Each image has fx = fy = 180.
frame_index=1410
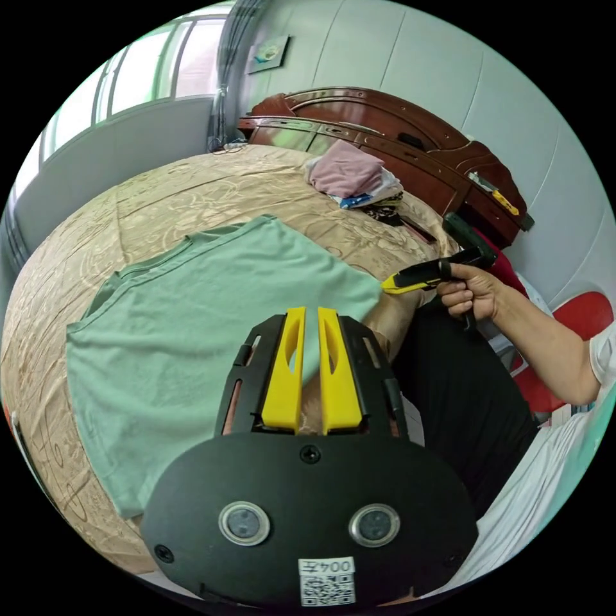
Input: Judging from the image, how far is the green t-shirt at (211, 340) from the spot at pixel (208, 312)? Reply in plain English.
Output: About 0.056 meters, straight-line.
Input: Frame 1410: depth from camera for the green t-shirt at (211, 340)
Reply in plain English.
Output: About 0.253 meters.
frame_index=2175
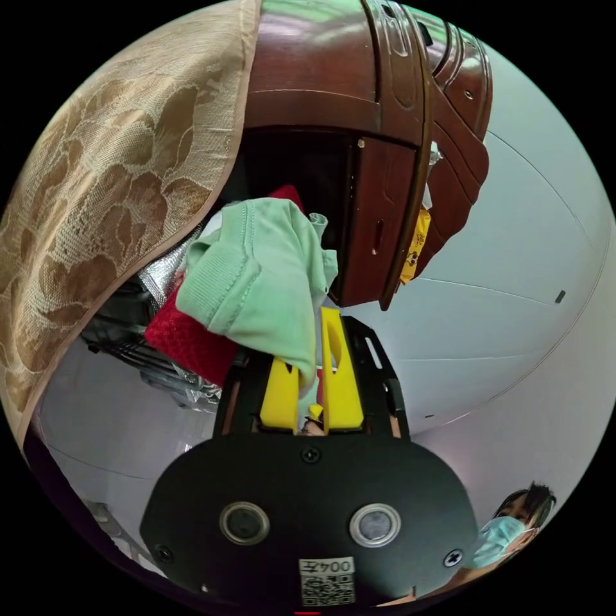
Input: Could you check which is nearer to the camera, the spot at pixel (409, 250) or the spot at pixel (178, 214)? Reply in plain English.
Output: The spot at pixel (178, 214) is the nearer one.
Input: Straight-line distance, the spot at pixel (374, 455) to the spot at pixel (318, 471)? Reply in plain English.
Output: That's roughly 0.018 meters.
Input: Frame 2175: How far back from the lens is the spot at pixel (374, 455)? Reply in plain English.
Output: The depth is 0.045 meters.
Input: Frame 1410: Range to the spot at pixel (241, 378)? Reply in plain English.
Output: Roughly 0.075 meters.
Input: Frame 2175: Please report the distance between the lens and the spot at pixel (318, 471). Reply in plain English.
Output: Somewhere near 0.041 meters.
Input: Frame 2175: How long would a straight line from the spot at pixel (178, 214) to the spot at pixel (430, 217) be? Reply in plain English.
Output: My estimate is 0.520 meters.
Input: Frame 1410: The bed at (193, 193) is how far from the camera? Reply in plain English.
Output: 0.551 meters, roughly.
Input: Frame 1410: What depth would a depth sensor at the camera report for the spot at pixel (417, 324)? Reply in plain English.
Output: Estimated at 0.399 meters.
